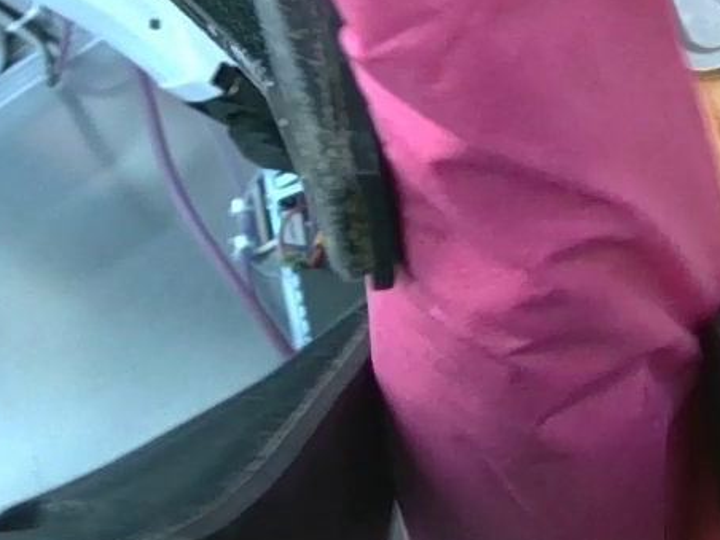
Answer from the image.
[INFO] the spot at pixel column 719, row 105 distance to camera (centimetres): 52.7
[INFO] the spot at pixel column 26, row 539 z-depth (centimetres): 7.1
[INFO] the spot at pixel column 23, row 356 camera distance (centimetres): 78.2
[INFO] the spot at pixel column 454, row 451 camera range (centimetres): 11.8
[INFO] the spot at pixel column 107, row 85 range from camera (centimetres): 83.9
[INFO] estimated depth of the spot at pixel column 313, row 238 (centimetres): 65.5
[INFO] depth of the spot at pixel column 19, row 399 (centimetres): 76.7
